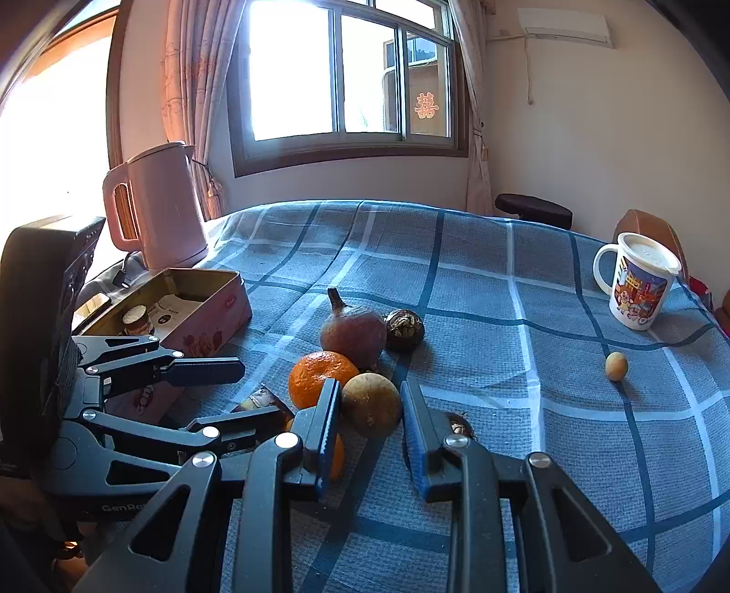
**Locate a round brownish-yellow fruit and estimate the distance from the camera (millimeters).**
(372, 403), 107 mm

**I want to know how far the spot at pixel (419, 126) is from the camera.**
1708 mm.

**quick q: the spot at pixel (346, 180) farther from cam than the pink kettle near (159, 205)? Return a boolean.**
True

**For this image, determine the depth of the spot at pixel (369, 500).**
129 mm.

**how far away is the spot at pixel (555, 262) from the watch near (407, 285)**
I can't tell, because I don't see any watch.

